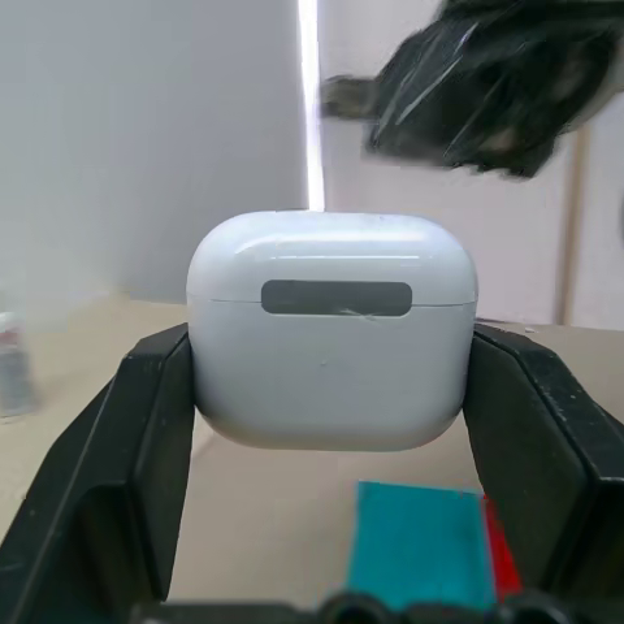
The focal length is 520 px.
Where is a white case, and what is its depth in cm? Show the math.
Location: (332, 319)
Edges: (190, 328), (471, 334)
Size in the image = √((471 − 190)² + (334 − 328)²) = 281 px
Physical size ≈ 4.7 cm
Distance = focal length × physical size / size in the image = 520 × 4.7 / 281 = 8.7 cm
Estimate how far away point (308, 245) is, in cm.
8.3
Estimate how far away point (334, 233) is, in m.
0.084
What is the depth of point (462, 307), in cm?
8.3
